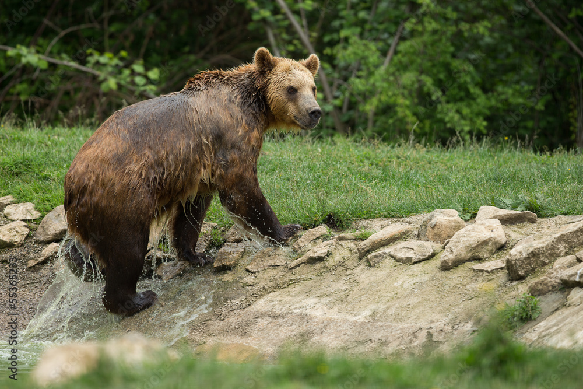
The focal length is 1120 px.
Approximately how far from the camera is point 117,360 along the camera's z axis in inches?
243

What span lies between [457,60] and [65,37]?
11110mm

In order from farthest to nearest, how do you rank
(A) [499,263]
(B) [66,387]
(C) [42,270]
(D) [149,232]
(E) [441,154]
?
(E) [441,154] → (C) [42,270] → (D) [149,232] → (A) [499,263] → (B) [66,387]

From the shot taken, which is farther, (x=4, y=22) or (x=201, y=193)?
(x=4, y=22)

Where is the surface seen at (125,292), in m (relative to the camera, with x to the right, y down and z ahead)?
(-1.51, 0.89, 10.22)

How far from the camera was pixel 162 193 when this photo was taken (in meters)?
10.4

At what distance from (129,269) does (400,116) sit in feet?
48.6

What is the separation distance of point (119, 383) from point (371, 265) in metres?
4.57

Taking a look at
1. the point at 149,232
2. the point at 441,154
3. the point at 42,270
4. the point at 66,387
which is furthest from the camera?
the point at 441,154

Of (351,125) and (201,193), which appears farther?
(351,125)

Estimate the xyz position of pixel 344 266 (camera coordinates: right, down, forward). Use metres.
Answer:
(0.48, 0.65, 10.25)

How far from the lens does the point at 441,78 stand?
25094 mm

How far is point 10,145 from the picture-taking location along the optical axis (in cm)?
1650

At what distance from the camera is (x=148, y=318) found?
1029 centimetres

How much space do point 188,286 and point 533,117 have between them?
1835cm

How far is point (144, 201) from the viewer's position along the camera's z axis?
32.7ft

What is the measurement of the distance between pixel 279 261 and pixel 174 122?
1713 mm

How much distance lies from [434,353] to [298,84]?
4.85 m

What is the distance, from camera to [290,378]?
6.01 m

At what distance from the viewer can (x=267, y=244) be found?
11.4 metres

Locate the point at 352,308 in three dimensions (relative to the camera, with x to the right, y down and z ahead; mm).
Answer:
(477, 894, 8789)

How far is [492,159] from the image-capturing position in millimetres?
16484

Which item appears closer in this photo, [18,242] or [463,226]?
[463,226]
